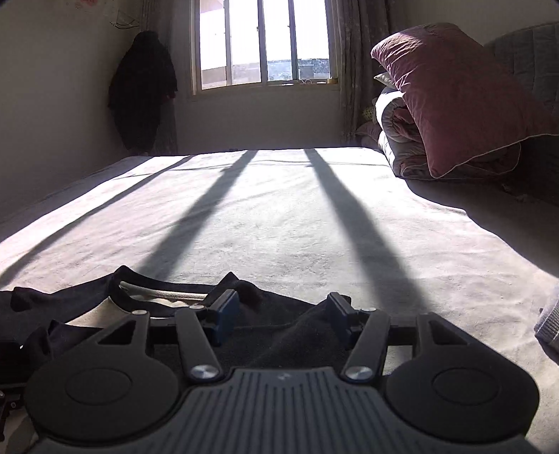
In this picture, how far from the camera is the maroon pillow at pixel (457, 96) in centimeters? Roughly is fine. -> 49 centimetres
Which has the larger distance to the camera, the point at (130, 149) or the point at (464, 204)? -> the point at (130, 149)
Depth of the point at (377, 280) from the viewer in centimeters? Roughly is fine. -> 29 centimetres
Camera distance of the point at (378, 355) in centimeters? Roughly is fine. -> 6 centimetres
